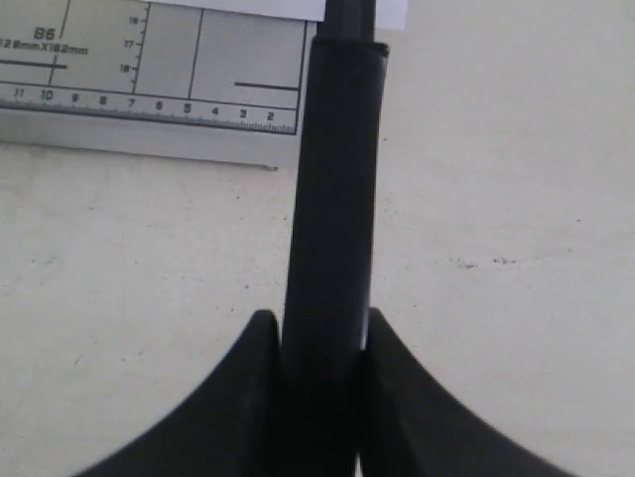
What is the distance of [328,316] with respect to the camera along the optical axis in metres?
0.094

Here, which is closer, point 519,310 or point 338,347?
point 338,347

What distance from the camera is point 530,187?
206 mm

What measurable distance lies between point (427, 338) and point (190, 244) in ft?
0.331

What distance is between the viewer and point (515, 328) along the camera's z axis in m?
0.193

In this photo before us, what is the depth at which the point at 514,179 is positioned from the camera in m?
0.206

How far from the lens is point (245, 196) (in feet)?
0.664

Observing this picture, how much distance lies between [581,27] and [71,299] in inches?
9.70

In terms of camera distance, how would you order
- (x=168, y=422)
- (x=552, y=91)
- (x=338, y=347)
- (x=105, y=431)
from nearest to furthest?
(x=168, y=422) → (x=338, y=347) → (x=105, y=431) → (x=552, y=91)

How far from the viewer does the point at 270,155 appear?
20.2 centimetres

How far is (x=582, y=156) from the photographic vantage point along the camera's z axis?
209mm

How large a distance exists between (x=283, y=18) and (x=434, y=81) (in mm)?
75

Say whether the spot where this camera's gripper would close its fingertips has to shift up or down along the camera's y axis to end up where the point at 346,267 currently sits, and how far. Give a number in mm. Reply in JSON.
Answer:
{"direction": "up", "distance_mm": 22}

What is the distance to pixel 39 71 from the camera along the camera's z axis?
172mm

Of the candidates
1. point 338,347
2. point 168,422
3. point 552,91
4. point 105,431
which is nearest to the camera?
point 168,422

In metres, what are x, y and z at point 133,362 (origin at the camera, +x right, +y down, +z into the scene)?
(-0.069, 0.055, 0.188)

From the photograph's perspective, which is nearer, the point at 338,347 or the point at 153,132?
the point at 338,347

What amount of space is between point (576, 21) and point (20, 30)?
8.99 inches

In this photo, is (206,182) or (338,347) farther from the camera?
(206,182)

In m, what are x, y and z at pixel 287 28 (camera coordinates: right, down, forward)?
(-0.010, -0.067, 0.176)

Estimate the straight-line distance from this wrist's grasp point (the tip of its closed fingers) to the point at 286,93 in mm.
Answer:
91

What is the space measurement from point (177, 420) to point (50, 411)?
0.465 ft

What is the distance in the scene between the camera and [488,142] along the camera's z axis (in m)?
0.210

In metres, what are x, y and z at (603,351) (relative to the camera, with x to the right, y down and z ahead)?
(0.112, 0.052, 0.192)

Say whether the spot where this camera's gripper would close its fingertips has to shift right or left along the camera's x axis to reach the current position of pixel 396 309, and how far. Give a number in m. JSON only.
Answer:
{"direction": "right", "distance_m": 0.032}

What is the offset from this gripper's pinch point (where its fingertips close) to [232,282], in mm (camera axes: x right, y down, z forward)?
(-33, -6, 75)

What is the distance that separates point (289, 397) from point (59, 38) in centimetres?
15.2
